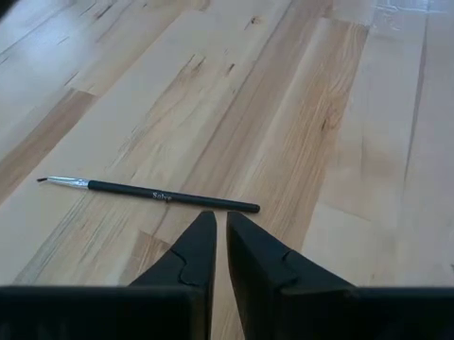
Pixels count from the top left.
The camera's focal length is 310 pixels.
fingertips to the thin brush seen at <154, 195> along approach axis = 7.3 cm.
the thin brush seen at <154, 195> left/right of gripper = Left.
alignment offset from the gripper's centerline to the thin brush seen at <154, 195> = Left 3.4 cm, down 2.0 cm.
